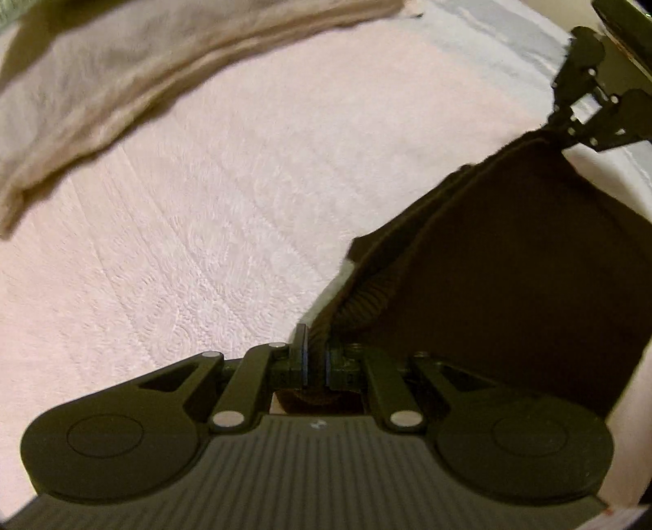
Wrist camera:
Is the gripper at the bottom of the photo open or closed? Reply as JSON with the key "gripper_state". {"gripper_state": "closed"}
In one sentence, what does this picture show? Two black grippers appear to be holding a dark brown piece of fabric above a pale pink quilted surface.
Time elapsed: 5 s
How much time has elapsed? 5 seconds
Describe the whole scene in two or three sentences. A black gripper at the bottom of the view holds the edge of a dark brown piece of fabric over a pale pink quilted cover. Another black gripper-like device at the upper right appears to hold a different corner of the fabric. A beige cloth item lies at the upper left.
Please determine whether the surface at (414,99) is closer to the camera than the surface at (116,207). True or false? false
